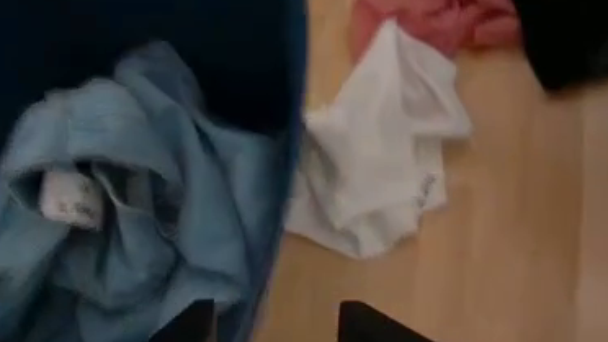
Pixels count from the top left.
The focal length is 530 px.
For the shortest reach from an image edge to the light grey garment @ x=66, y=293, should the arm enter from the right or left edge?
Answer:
Left
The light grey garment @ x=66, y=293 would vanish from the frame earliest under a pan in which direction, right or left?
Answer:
Right
